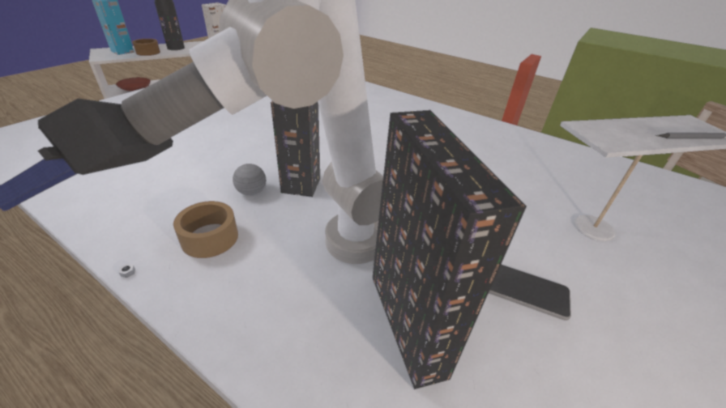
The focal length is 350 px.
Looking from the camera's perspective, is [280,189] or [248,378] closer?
[248,378]

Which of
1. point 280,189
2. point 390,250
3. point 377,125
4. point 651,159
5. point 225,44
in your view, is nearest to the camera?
point 225,44

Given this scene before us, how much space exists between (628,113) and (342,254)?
90.70 inches

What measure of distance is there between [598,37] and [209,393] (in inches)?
109.36

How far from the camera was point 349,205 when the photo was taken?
0.523 m

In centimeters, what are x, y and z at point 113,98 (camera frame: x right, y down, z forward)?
(-76.4, -32.4, 108.1)

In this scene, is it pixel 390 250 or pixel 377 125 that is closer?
pixel 390 250

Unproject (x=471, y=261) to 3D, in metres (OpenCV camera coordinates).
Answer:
(0.094, 0.050, 0.305)

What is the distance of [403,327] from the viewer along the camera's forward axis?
45.8cm

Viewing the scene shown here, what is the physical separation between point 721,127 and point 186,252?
187.3 cm

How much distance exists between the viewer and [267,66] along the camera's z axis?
285 mm

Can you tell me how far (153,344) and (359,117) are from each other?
4.526 ft

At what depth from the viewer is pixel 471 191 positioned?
0.289m

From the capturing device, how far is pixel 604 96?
213.4 cm

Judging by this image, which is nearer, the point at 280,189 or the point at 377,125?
the point at 280,189

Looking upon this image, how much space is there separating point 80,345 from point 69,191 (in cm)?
96.7

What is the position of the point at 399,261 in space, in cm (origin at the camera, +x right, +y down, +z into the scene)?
(4.6, 7.2, 43.7)

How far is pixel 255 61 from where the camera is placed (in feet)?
0.909

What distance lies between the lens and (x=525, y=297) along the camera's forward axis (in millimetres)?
561

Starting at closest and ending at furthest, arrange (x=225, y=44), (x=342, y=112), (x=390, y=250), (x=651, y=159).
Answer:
(x=225, y=44) < (x=342, y=112) < (x=390, y=250) < (x=651, y=159)

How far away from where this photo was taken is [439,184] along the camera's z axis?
30.7 centimetres

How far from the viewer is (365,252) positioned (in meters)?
0.588

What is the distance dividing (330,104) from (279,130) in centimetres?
25.5
